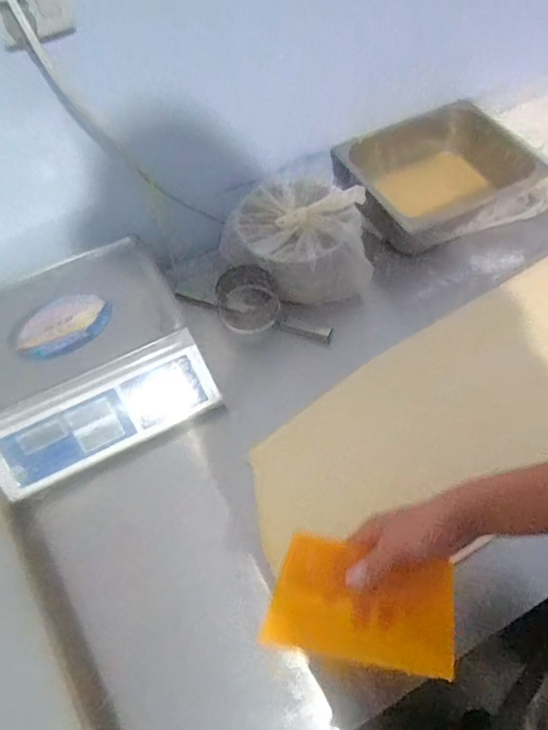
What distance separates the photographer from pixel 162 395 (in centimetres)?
74.8

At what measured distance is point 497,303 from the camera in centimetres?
86.5

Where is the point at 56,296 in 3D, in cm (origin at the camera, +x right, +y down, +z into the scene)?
(-34.2, -10.3, 81.6)

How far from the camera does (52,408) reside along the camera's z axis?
2.328 feet

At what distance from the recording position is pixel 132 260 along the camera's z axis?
832 millimetres

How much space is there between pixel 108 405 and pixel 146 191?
35.4cm

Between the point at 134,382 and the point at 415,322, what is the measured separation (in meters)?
0.506

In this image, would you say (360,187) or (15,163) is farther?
(360,187)

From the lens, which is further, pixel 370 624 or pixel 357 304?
pixel 357 304

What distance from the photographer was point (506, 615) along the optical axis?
23.98 inches

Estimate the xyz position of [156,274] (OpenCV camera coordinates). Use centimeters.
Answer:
(-19.5, -14.7, 86.0)

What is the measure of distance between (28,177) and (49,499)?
0.478m

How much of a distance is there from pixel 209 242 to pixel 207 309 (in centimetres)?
13.5

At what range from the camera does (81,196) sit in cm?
81.9

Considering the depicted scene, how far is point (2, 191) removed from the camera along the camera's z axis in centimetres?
79.4

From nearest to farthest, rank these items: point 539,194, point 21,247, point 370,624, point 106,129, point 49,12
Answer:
point 370,624 → point 49,12 → point 106,129 → point 21,247 → point 539,194

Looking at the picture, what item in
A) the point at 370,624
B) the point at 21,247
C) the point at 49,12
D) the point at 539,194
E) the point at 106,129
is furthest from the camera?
the point at 539,194

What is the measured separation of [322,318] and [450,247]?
281 mm

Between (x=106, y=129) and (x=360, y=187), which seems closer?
(x=106, y=129)

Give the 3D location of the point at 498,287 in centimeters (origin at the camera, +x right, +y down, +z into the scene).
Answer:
(39.8, -13.3, 86.2)

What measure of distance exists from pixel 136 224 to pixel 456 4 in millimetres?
639

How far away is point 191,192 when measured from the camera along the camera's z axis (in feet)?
2.870

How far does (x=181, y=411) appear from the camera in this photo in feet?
2.471
